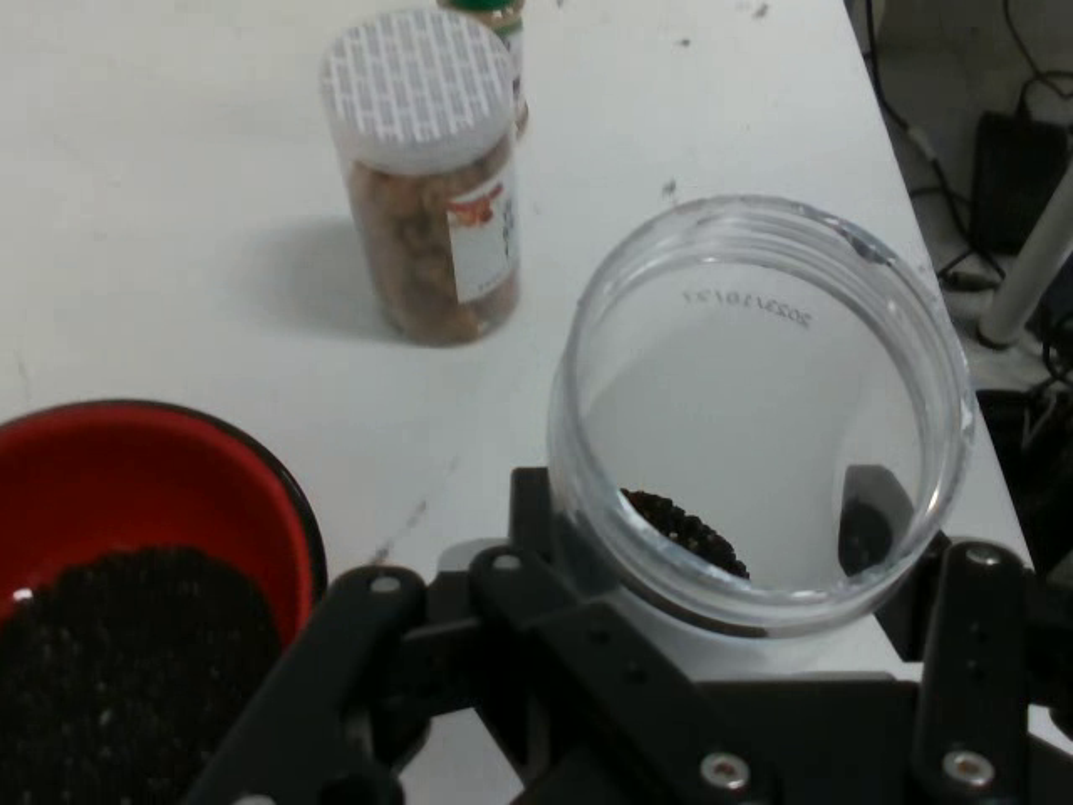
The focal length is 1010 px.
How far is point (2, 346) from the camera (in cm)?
43.0
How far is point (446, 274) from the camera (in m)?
0.383
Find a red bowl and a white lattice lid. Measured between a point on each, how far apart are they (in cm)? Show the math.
Red bowl: pixel (106, 477), depth ~ 35.2 cm
White lattice lid: pixel (414, 83), depth ~ 33.6 cm
Difference across the image ~ 17.0 cm
Depth difference = 35.2 - 33.6 = 1.6 cm
Total distance = sqrt(difference across the image**2 + depth difference**2) = sqrt(17.0**2 + 1.6**2) = 17.1 cm
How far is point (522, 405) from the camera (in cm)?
40.9
